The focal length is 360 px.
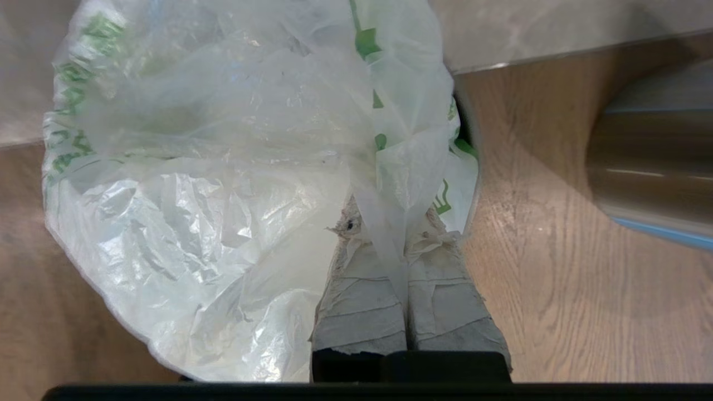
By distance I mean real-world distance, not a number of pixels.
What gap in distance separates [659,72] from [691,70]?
0.05 m

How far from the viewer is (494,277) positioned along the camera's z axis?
21.04 inches

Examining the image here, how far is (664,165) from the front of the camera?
383 millimetres

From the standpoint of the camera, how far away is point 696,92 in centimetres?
37.2

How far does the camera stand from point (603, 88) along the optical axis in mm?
489

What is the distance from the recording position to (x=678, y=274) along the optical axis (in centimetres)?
53.3

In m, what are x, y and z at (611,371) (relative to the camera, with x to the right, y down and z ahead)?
(0.411, 0.270, 0.571)

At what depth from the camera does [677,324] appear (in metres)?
0.55

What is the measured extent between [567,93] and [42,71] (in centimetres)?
75.1

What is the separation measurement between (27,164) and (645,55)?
0.91 m

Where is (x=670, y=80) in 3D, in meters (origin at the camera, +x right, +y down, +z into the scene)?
(0.377, -0.148, 0.424)

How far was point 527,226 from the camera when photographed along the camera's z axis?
522 millimetres

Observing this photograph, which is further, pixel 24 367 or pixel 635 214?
pixel 24 367

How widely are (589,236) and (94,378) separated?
818 mm

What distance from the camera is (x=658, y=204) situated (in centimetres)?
40.7

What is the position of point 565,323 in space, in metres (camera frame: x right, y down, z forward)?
(0.324, 0.186, 0.552)

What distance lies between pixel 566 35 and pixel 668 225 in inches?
10.85

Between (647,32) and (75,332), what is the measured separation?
961 millimetres

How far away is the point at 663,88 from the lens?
42.1 cm
